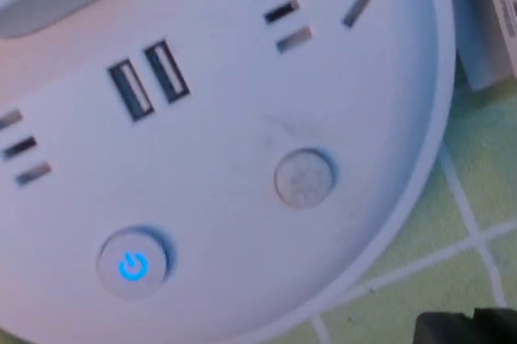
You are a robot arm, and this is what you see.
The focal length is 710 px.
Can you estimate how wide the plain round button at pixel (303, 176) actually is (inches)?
0.5 in.

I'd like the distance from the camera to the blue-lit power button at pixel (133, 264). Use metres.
0.158 m.

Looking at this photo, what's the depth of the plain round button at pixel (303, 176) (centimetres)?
15.4 cm.

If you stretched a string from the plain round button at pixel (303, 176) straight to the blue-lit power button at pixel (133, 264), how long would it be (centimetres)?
4.2 cm.

